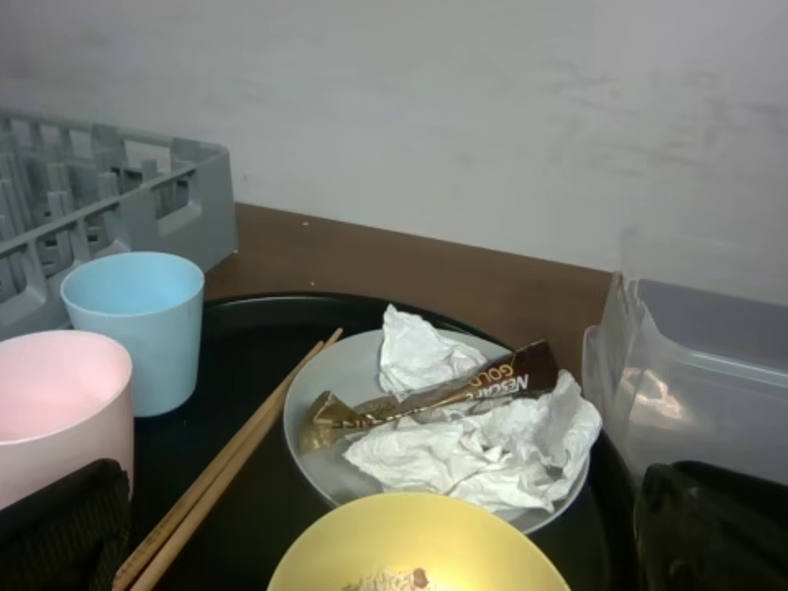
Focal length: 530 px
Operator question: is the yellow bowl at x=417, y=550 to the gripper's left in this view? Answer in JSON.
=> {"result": false}
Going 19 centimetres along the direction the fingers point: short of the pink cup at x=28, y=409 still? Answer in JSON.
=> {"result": false}
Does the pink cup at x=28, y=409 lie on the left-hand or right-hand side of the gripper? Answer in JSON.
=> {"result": "left"}
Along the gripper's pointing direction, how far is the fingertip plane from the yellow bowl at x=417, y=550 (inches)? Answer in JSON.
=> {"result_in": 3.9}
